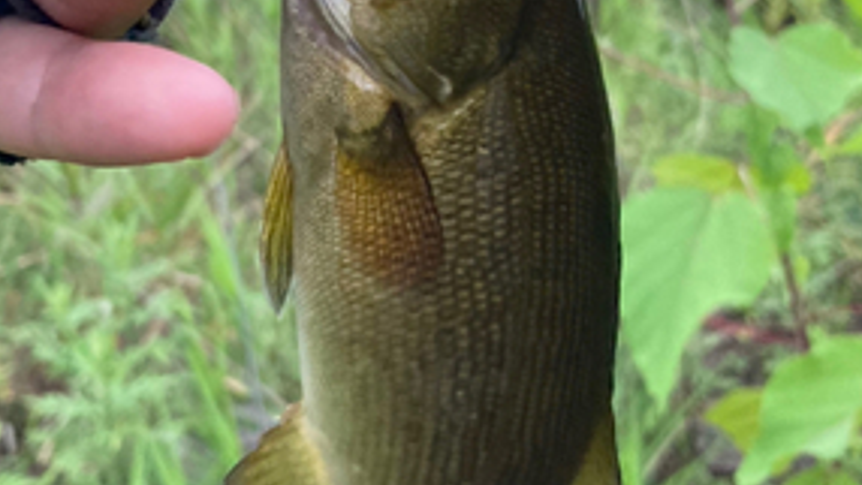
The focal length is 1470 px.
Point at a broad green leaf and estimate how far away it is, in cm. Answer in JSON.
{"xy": [685, 269], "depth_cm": 52.2}
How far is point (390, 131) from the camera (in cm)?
40.0
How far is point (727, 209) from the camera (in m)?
0.53
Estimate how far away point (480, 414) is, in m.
0.41
